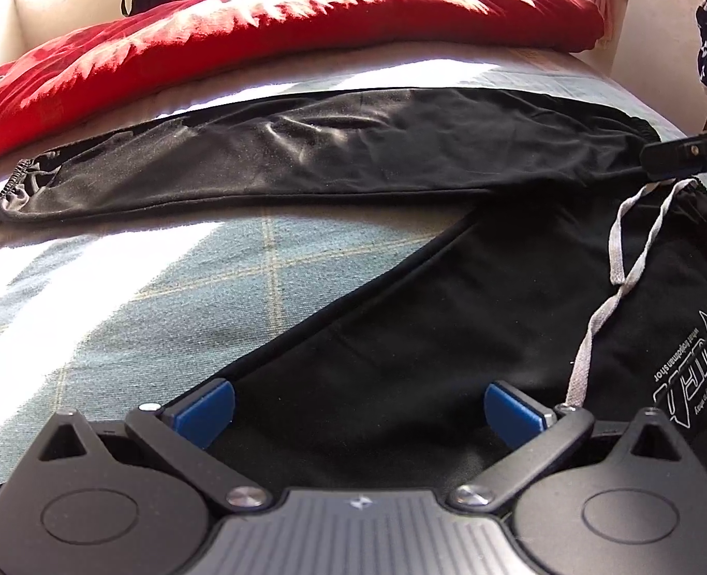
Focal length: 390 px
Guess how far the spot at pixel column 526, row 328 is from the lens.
0.216 meters
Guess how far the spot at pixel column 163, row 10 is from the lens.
0.613 meters
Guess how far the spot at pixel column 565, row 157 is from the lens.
0.336 meters
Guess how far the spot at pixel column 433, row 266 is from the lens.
0.243 meters
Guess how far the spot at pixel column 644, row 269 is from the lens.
0.239 meters
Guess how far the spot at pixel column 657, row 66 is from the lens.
1.085 meters
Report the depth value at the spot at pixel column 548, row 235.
0.259 meters
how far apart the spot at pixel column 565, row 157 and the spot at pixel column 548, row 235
0.142 meters
